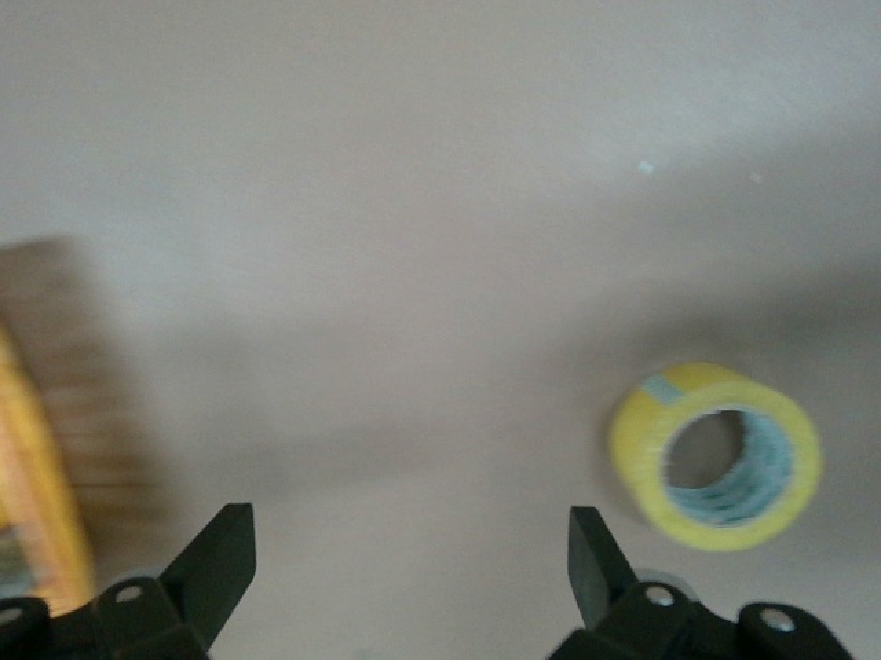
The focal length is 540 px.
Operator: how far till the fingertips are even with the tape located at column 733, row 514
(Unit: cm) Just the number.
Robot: 15.9
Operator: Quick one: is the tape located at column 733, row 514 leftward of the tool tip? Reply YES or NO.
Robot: NO
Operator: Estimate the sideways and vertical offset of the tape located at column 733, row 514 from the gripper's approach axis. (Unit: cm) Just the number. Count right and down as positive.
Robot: 18.8, 6.3
